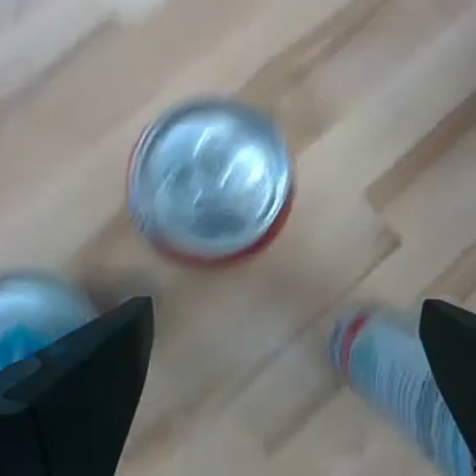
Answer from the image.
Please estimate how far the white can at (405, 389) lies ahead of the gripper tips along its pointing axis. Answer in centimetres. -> 3.8
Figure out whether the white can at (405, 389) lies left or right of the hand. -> right
